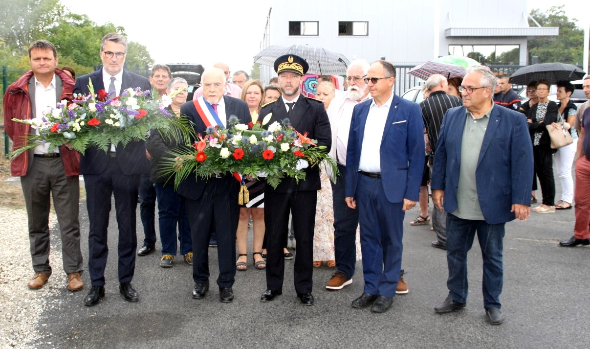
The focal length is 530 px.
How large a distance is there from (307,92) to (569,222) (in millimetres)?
4488

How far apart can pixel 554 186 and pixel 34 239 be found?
26.1ft

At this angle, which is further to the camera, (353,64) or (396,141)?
(353,64)

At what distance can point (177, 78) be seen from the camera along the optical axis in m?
6.52

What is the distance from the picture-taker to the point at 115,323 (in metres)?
4.45

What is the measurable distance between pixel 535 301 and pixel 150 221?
14.6ft

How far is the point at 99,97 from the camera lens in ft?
14.9

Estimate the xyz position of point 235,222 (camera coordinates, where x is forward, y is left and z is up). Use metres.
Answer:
(5.10, 0.58, -0.47)

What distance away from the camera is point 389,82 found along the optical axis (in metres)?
4.79

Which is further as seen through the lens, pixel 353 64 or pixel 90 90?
pixel 353 64

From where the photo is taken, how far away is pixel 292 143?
14.8 feet

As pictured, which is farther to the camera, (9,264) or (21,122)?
(9,264)

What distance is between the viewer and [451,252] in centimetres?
476

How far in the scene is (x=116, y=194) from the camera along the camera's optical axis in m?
4.98

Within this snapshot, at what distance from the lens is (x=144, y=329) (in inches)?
171

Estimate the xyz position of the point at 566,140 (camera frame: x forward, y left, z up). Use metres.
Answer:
(8.69, -4.49, 0.57)

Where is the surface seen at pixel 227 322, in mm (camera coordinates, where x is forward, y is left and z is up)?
(4504, 578, -1264)

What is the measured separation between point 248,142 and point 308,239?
1170 mm

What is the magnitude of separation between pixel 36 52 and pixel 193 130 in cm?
183

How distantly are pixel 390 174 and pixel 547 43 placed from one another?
214ft

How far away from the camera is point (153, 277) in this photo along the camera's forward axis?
5.72 metres
